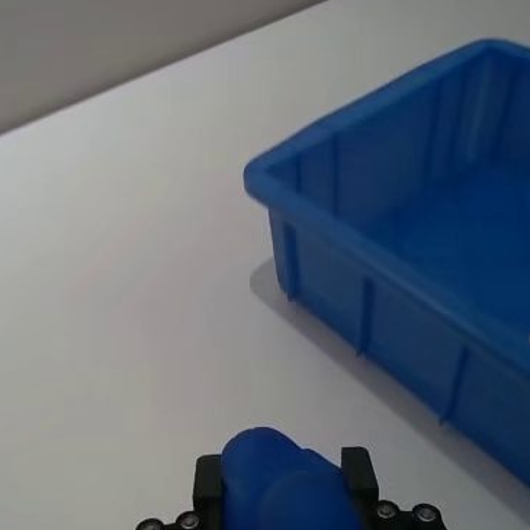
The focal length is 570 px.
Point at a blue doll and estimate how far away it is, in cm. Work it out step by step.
Position in the image: (282, 510)
Edge pixels: (222, 511), (357, 508)
Span in the image = √((357 − 222)² + (511 − 508)²) = 135 px
True span ≈ 3.5 cm
Distance from the camera = focal length × true span ÷ span in the image = 570 × 3.5 ÷ 135 = 14.8 cm
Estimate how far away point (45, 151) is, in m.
0.409
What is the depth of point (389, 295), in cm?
21.4
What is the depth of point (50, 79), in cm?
44.8
